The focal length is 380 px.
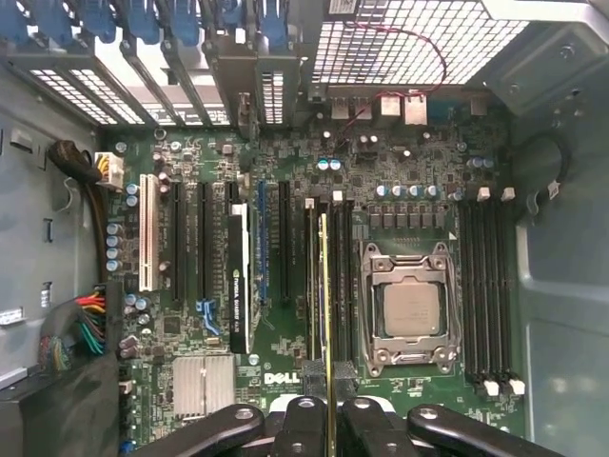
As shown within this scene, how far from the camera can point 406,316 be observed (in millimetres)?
288

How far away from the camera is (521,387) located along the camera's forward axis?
279 millimetres

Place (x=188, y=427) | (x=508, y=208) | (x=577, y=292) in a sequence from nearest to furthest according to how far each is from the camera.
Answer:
(x=188, y=427), (x=577, y=292), (x=508, y=208)

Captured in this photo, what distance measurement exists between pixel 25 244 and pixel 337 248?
0.200 m

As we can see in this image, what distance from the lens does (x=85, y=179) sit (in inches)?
9.50

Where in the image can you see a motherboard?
[239, 171]

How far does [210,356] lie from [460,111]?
27.2 cm

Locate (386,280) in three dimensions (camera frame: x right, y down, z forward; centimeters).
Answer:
(6.4, 3.5, 28.9)

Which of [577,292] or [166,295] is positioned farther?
[166,295]

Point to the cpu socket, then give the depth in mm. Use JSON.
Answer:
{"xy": [411, 308], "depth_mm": 288}

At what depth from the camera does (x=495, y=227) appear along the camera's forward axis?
0.998 feet

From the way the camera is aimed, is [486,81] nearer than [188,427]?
No

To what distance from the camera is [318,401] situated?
121mm

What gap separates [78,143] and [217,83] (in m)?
0.118

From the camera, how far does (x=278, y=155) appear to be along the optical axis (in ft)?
0.975

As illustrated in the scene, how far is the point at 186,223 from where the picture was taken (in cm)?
28.9

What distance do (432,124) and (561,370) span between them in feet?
0.670

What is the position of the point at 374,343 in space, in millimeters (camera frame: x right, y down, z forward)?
(54, 83, 287)

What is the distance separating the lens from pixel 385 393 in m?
0.291
